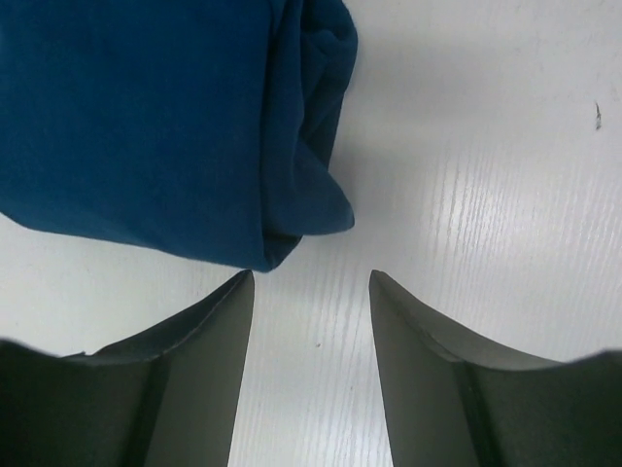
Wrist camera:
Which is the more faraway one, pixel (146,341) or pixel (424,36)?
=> pixel (424,36)
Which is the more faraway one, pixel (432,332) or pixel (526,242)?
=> pixel (526,242)
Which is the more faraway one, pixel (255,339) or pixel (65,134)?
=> pixel (255,339)
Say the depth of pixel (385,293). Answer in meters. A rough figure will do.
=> 0.12
